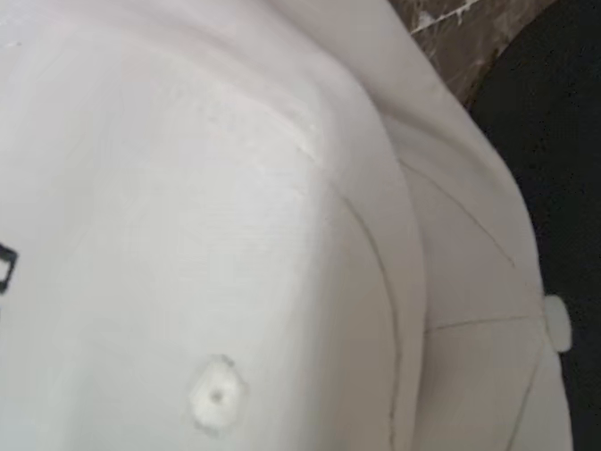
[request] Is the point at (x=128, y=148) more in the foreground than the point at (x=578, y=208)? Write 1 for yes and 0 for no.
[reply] 1
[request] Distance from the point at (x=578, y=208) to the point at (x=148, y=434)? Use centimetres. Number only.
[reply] 16.3
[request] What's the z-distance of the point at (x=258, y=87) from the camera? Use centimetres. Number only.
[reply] 9.2
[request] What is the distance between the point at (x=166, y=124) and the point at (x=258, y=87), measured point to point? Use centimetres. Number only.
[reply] 1.6
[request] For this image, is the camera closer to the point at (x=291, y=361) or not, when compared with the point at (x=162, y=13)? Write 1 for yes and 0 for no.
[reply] 1
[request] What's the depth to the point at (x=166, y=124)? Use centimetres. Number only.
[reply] 9.3
